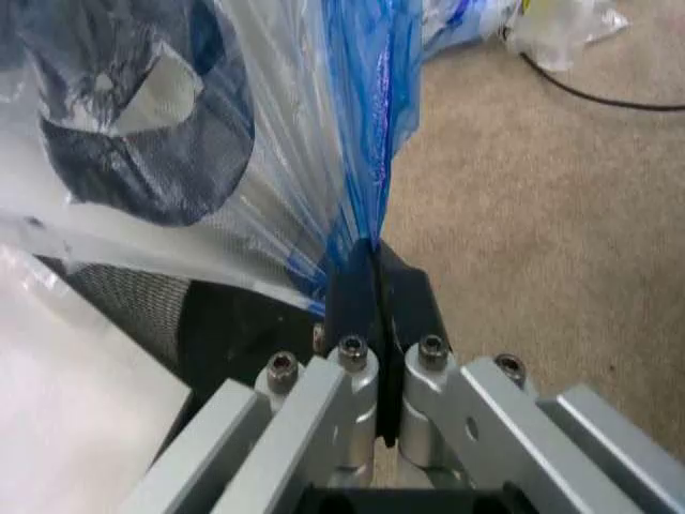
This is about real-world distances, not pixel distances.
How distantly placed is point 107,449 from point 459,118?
70.4cm

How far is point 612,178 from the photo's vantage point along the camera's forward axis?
476mm

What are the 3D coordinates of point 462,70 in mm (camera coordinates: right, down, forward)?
(281, -331, 798)

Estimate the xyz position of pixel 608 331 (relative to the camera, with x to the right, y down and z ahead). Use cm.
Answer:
(29.0, 5.6, 37.6)

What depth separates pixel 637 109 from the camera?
1.709 ft

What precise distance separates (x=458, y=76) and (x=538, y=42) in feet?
0.545

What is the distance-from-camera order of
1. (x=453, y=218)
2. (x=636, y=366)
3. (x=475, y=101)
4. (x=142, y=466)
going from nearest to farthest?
(x=636, y=366), (x=142, y=466), (x=453, y=218), (x=475, y=101)

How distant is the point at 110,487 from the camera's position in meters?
0.412

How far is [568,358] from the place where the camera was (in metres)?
0.376

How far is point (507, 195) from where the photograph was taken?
0.537 metres

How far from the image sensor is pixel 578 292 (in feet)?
1.348

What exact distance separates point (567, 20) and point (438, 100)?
257mm

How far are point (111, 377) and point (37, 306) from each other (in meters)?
0.099

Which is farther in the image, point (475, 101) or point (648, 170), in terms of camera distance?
point (475, 101)

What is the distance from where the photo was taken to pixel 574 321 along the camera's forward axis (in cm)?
39.4

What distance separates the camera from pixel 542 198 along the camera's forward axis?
1.663 feet

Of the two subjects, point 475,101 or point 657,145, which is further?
point 475,101
